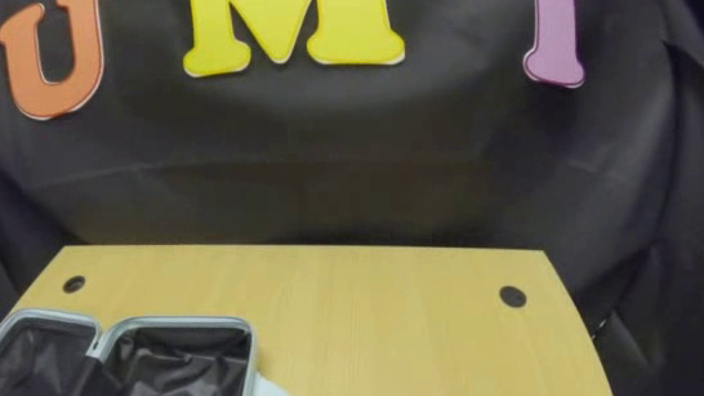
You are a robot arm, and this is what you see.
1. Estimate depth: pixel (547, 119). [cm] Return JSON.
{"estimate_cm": 67.0}
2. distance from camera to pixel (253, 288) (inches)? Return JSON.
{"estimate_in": 26.1}
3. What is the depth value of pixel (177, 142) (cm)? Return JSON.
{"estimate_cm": 71.2}
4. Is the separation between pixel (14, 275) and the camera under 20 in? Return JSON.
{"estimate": false}
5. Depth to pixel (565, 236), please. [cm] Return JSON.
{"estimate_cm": 80.3}
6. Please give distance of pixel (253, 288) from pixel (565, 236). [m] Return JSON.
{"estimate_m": 0.664}
